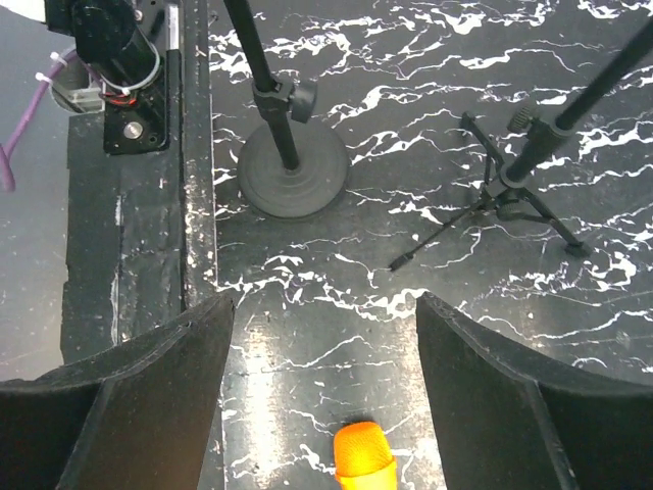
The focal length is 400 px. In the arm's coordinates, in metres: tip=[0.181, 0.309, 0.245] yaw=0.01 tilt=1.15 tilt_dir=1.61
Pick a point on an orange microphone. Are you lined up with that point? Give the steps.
Orange microphone: at (365, 464)
Going straight down, the gripper lands at: (337, 340)
Error right in the image ≈ 0.022 m
Error up in the image ≈ -0.095 m
Image right, in the arm's axes = (cos(yaw), sin(yaw)) = (cos(0.01), sin(0.01)) = (1.000, 0.010)
Image up, in the arm's axes = (-sin(yaw), cos(yaw)) = (-0.010, 1.000)
Move = error right × image right + error up × image up = 0.022 × (1.000, 0.010) + (-0.095) × (-0.010, 1.000) = (0.023, -0.095) m
Target = tip + move = (0.181, 0.309) + (0.023, -0.095) = (0.204, 0.214) m
Distance to move = √(0.023² + (-0.095)²) = 0.098 m
Lined up (within 0.02 m)? 0.098 ≥ 0.02, so no
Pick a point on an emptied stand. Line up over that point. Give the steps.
Emptied stand: at (504, 194)
Going straight down, the gripper lands at: (337, 340)
Error right in the image ≈ 0.131 m
Error up in the image ≈ 0.106 m
Image right, in the arm's axes = (cos(yaw), sin(yaw)) = (cos(0.01), sin(0.01)) = (1.000, 0.010)
Image up, in the arm's axes = (-sin(yaw), cos(yaw)) = (-0.010, 1.000)
Move = error right × image right + error up × image up = 0.131 × (1.000, 0.010) + 0.106 × (-0.010, 1.000) = (0.130, 0.107) m
Target = tip + move = (0.181, 0.309) + (0.130, 0.107) = (0.311, 0.416) m
Distance to move = √(0.130² + 0.107²) = 0.168 m
Lined up to begin with (within 0.02 m)? 0.168 ≥ 0.02, so no
